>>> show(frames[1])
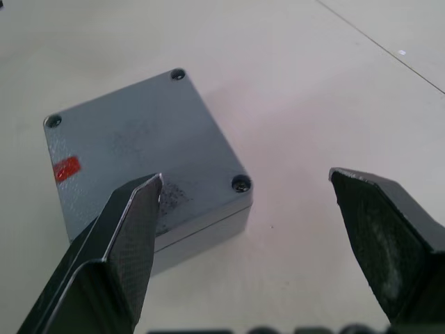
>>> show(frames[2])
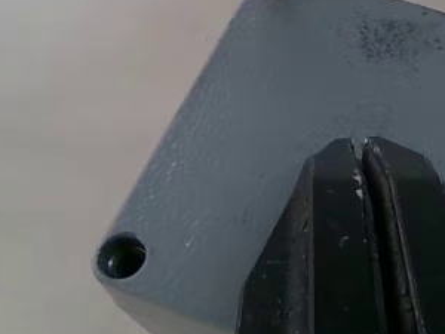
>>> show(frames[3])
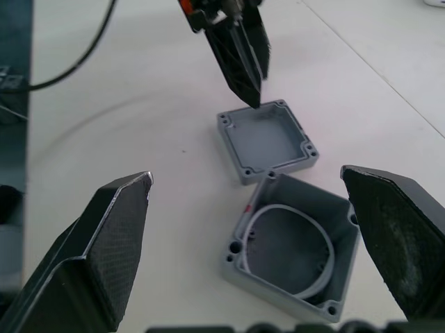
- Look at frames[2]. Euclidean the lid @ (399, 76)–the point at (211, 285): 0.05 metres
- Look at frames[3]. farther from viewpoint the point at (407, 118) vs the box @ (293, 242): the point at (407, 118)
